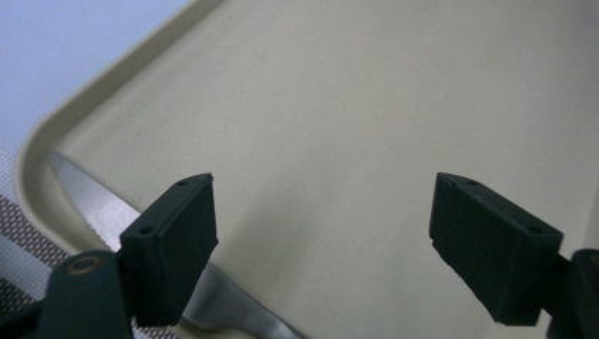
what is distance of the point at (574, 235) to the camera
around 7.2 inches
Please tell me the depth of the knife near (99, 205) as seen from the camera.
around 5.3 inches
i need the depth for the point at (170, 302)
around 2.7 inches
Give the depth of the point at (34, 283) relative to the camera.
around 4.8 inches
